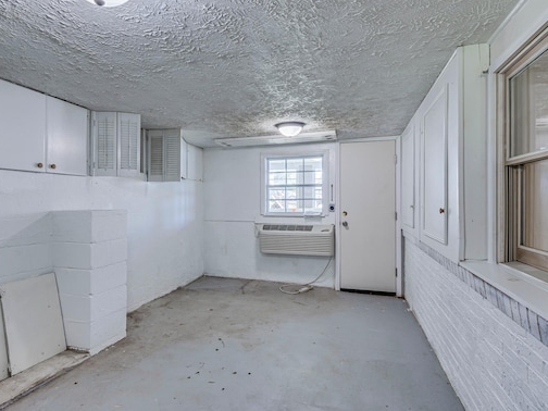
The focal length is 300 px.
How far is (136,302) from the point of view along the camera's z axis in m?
3.55

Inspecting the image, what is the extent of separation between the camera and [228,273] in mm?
4984

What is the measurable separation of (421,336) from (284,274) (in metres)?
2.18

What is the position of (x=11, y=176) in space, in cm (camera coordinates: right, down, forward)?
(-199, -22, 223)

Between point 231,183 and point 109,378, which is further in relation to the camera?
point 231,183

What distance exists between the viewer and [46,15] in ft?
4.48

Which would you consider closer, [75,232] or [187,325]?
[75,232]

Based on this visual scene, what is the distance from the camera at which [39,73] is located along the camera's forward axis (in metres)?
1.99

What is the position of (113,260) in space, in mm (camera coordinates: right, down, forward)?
(-1424, 486, 2649)

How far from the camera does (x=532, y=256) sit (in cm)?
151

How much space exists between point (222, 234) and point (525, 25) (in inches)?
171

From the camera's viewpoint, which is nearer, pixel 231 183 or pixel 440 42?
pixel 440 42

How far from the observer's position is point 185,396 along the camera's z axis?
6.54 feet

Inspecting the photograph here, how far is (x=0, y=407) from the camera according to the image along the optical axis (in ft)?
5.91

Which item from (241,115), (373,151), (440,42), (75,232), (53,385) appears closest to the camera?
(440,42)

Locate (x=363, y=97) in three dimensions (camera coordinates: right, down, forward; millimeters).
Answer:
(755, -916, 2586)

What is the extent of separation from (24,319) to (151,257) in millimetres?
1661

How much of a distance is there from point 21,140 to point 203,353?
2205 mm

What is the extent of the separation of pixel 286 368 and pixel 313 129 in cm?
260

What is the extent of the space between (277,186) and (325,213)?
2.83ft

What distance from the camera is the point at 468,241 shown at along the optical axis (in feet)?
5.76

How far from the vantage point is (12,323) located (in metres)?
2.16

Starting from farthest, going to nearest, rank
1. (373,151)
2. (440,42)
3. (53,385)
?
(373,151) → (53,385) → (440,42)
